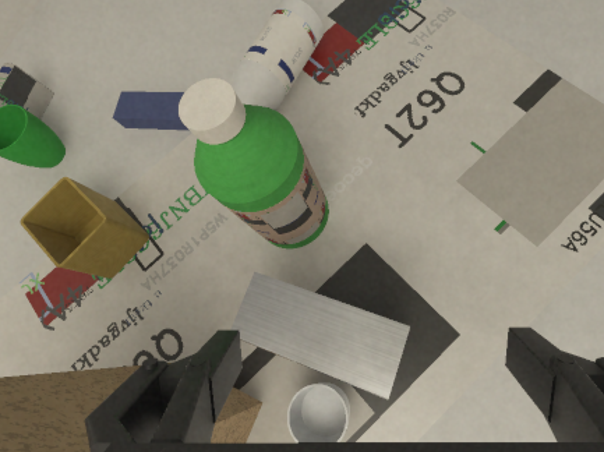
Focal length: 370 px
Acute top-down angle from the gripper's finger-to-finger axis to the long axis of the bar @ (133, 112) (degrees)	8 deg
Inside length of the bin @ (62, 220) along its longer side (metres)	0.06 meters
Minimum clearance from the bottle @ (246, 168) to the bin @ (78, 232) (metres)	0.11 meters
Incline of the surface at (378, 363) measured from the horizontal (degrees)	0 deg
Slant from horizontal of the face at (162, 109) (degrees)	0 deg
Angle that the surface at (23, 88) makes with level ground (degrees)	90 deg
